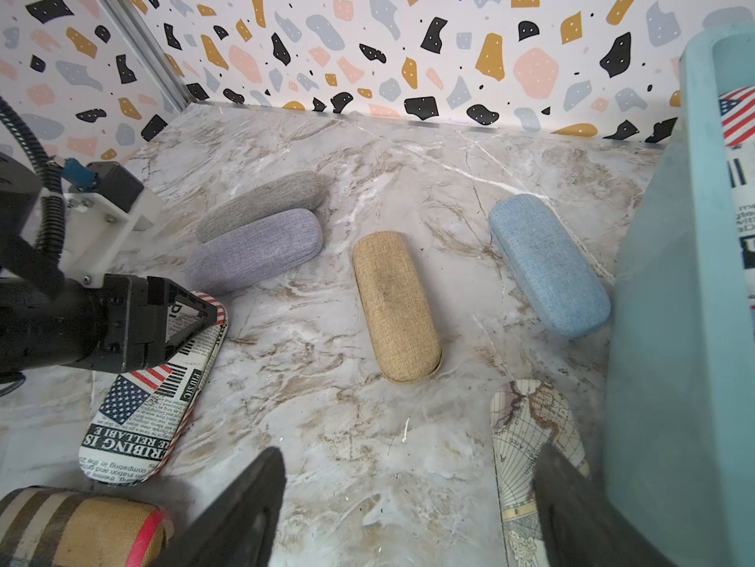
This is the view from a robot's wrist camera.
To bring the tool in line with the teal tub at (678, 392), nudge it right.
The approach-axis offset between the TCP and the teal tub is 41 mm.
